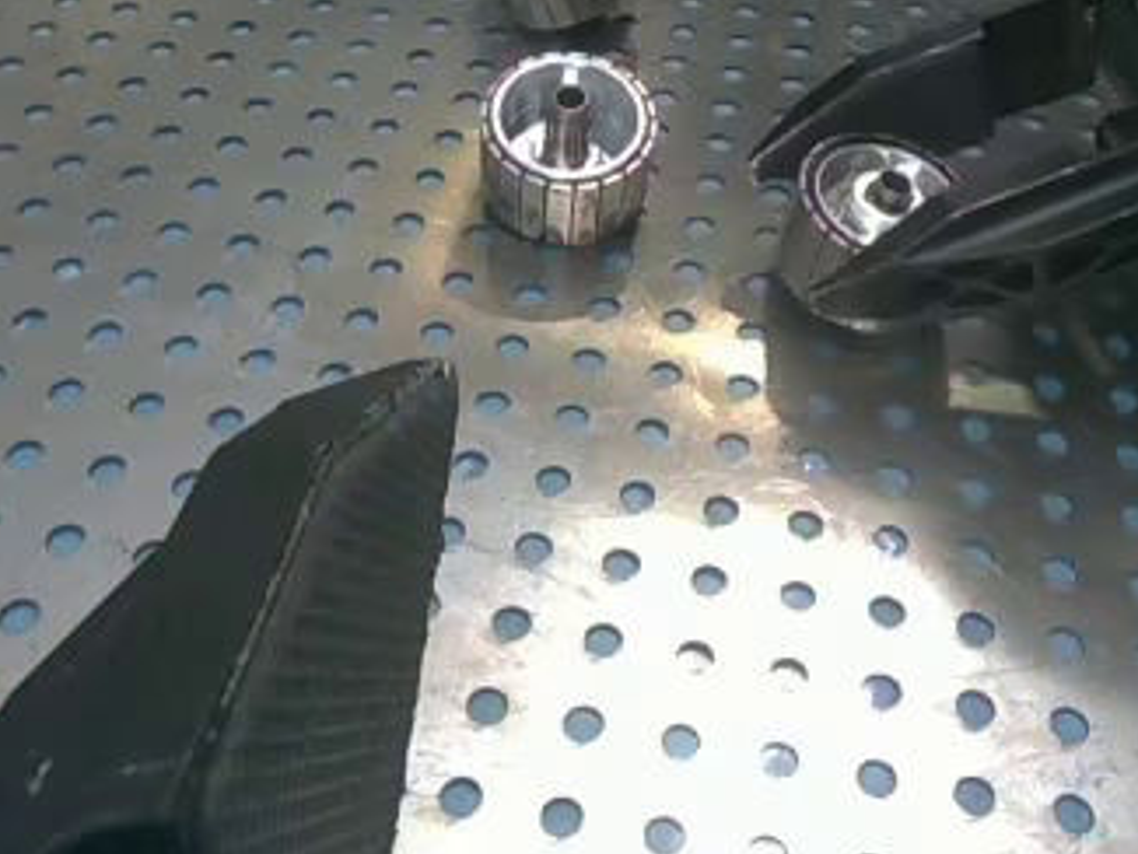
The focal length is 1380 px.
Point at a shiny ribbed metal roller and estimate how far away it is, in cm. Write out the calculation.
Pixel: (569, 124)
Endpoints: (569, 54), (569, 243)
Span in the image = 243 - 54 = 189 px
Physical span ≈ 3.9 cm
Distance = focal length * physical span / span in the image = 1380 * 3.9 / 189 = 28.5 cm
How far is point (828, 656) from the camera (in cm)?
21.8
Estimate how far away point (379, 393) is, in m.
0.09
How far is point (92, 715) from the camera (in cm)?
6.1
